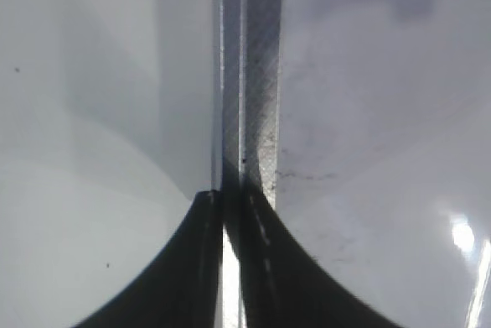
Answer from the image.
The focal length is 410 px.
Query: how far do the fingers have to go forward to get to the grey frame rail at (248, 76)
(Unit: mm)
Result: Approx. 10 mm.
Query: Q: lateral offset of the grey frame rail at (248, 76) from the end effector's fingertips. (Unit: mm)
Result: My estimate is 4 mm to the right.
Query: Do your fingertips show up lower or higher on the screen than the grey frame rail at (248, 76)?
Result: In the photo, the fingertips appear lower than the grey frame rail at (248, 76).
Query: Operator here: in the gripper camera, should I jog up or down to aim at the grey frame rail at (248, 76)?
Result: Head up to aim at the grey frame rail at (248, 76).
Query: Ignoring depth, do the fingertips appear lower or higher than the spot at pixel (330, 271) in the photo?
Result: The fingertips are higher in the photo.
